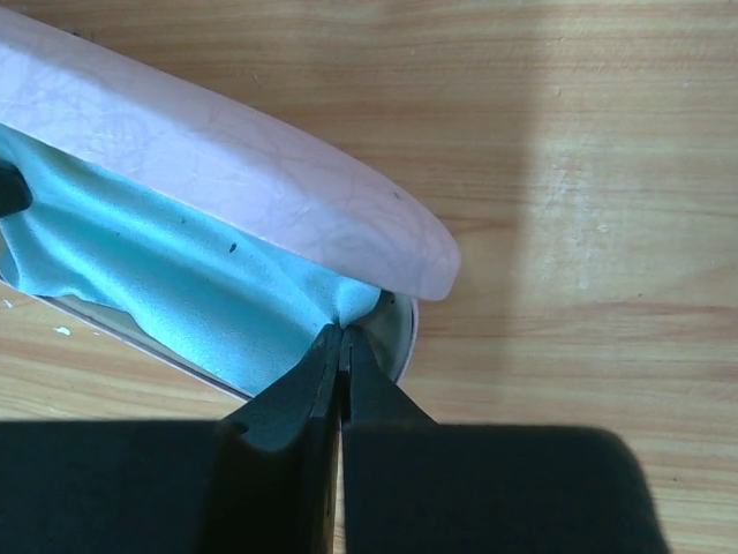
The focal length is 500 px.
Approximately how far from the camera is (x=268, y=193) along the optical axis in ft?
0.28

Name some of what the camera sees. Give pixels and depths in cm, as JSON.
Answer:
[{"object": "light-blue cloth", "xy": [168, 277], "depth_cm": 15.3}, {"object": "half-open pink case", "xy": [226, 150], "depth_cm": 8.4}]

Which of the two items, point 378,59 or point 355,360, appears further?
point 378,59

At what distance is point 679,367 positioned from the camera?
0.459ft

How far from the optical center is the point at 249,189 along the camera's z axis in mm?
86

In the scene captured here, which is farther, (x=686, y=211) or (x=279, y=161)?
(x=686, y=211)

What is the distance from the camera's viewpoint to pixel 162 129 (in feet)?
0.27

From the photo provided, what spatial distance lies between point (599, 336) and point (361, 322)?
0.225 ft

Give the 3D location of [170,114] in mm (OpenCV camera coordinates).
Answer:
(-33, -27, 82)

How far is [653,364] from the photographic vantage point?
0.464 feet

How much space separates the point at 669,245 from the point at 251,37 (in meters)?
0.13

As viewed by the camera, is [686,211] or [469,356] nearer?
[686,211]

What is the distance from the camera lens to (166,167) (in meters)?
0.08

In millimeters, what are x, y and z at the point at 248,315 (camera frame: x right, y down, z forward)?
(-37, 12, 151)

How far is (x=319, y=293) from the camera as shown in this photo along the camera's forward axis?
0.471ft

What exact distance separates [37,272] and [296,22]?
0.11 metres

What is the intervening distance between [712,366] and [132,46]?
0.637ft

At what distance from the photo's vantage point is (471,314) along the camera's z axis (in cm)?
15.0
